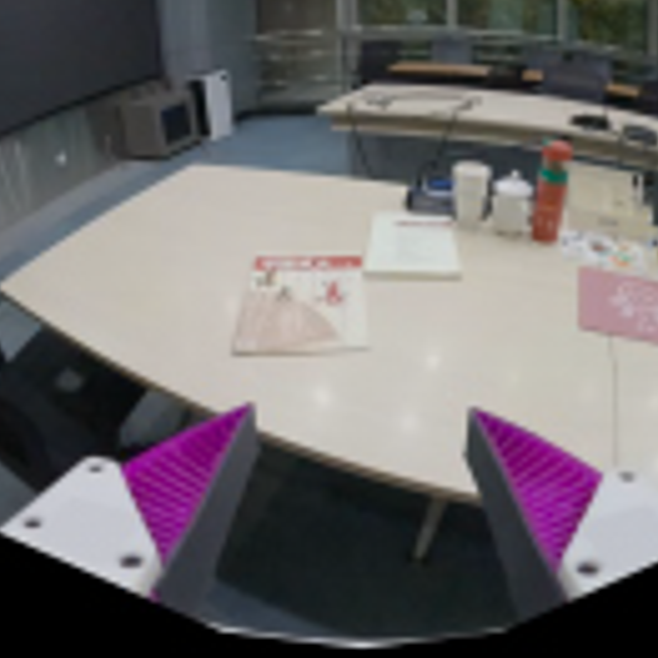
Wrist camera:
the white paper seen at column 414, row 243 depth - 89.5 centimeters.
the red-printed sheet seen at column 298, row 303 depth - 77.4 centimeters.
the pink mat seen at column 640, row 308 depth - 66.5 centimeters.
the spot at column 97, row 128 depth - 371.4 centimeters.
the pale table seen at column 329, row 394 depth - 61.2 centimeters.
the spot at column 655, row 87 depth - 211.2 centimeters.
